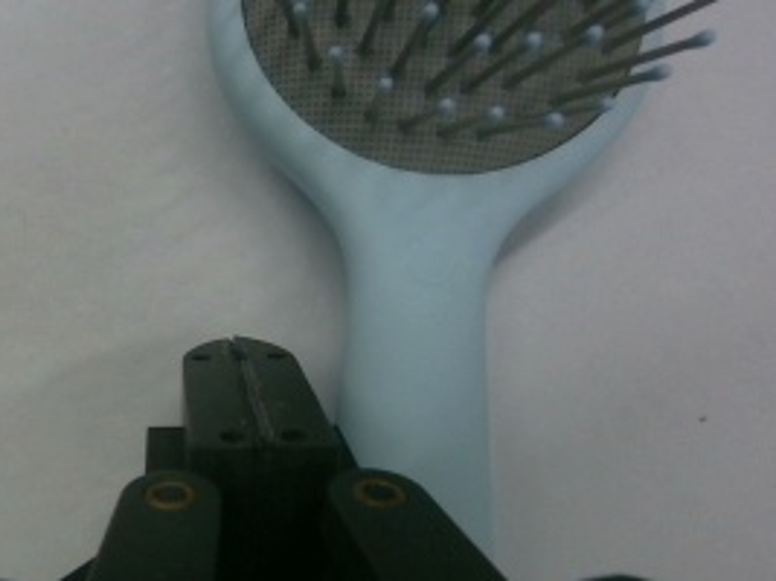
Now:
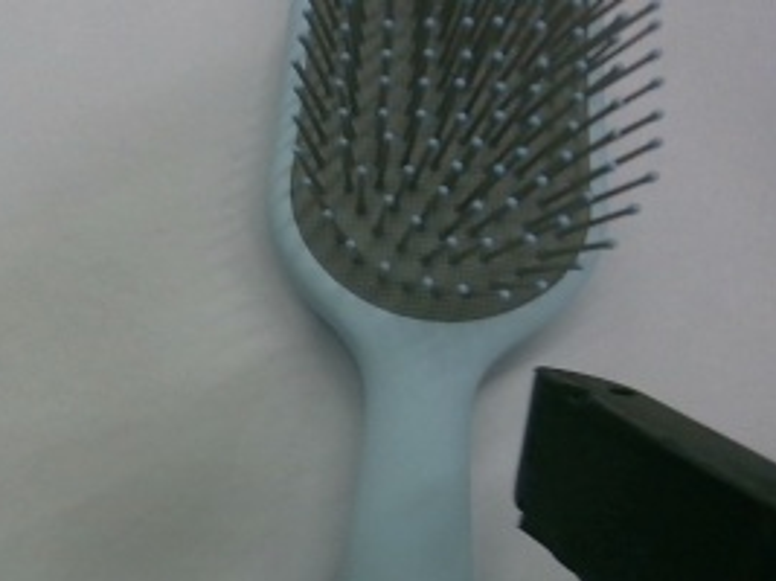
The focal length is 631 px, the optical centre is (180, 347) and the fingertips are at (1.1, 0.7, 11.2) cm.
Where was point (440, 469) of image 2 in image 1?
[448, 368]
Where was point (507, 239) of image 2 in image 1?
[538, 54]
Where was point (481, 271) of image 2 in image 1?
[503, 101]
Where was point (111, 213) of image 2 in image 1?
[15, 90]
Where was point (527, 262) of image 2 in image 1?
[565, 87]
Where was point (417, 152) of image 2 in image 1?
out of view
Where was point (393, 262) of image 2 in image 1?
[387, 93]
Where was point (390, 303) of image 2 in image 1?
[385, 154]
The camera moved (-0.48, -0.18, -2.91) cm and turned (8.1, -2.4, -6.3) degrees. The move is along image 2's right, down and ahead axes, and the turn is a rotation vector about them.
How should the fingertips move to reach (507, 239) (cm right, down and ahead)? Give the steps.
Same point in image 1: (538, 54)
Lens distortion: small
Without the rotation = (538, 54) rotated by (-8.1, 2.4, 6.3) degrees = (580, 191)
Disparity in x = 580 - 507 = 73 px
Pixels from centre = 580 - 180 = 400 px
Depth = (focal length × move right - pixels from centre × move ahead) / disparity = (631 × (-0.48) - 400 × (-2.91)) / 73 = (-302.88 - (-1164)) / 73 = 861.12 / 73 = 11.8 cm
Right of the camera = (x - centre x) × depth / focal length = (507 - 180) × 11.8 / 631 = 6.1 cm
Down from the camera = (y - centre y) × depth / focal length = (239 - 347) × 11.8 / 631 = -2.0 cm
Offset = (right, down, depth) - fingertips = (6.1, -2.0, 11.8) - (1.1, 0.7, 11.2) = (5.0, -2.7, 0.6) cm
Between the fingers? no
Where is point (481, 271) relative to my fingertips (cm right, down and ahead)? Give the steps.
Same point in image 1: (503, 101)
Lens distortion: small
Without the rotation = (503, 101) rotated by (-8.1, 2.4, 6.3) degrees = (543, 232)
Disparity in x = 543 - 481 = 62 px
Pixels from centre = 543 - 180 = 363 px
Depth = (focal length × move right - pixels from centre × move ahead) / disparity = (631 × (-0.48) - 363 × (-2.91)) / 62 = (-302.88 - (-1056.33)) / 62 = 753.45 / 62 = 12.2 cm
Right of the camera = (x - centre x) × depth / focal length = (481 - 180) × 12.2 / 631 = 5.8 cm
Down from the camera = (y - centre y) × depth / focal length = (271 - 347) × 12.2 / 631 = -1.5 cm
Offset = (right, down, depth) - fingertips = (5.8, -1.5, 12.2) - (1.1, 0.7, 11.2) = (4.7, -2.2, 1.0) cm
Between the fingers? no
